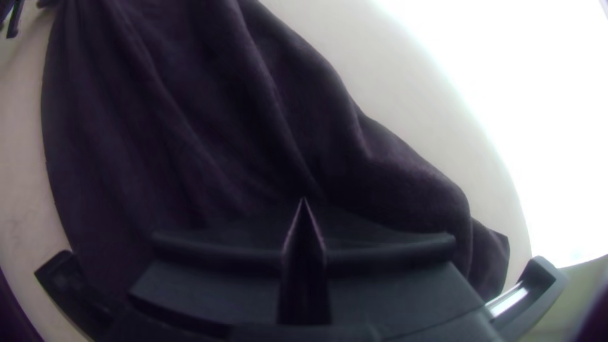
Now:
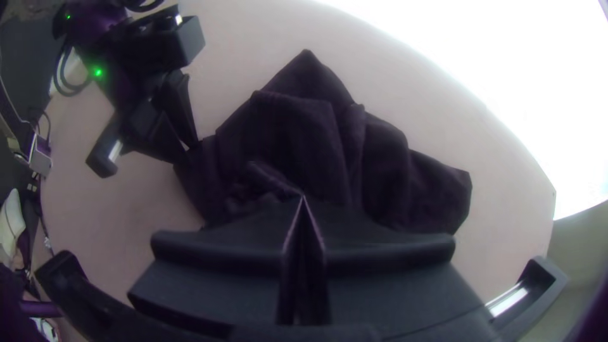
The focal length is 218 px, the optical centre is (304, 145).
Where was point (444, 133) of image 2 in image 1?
[485, 181]
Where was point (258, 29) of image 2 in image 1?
out of view
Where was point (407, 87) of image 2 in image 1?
[456, 99]
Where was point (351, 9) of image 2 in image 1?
out of view
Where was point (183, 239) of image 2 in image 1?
on the gripper
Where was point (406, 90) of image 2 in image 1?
[455, 104]
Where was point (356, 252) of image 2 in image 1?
on the gripper
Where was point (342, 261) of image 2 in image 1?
on the gripper
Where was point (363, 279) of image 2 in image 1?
on the gripper
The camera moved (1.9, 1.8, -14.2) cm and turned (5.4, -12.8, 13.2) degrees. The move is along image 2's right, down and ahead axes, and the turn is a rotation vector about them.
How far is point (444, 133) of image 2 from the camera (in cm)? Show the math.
Match in image 1: (485, 181)
Lens distortion: too large to triangulate
Estimated depth ~ 25.1 cm
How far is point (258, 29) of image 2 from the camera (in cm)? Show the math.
Match in image 1: out of view, so can't triangulate
Estimated depth ~ 32.4 cm
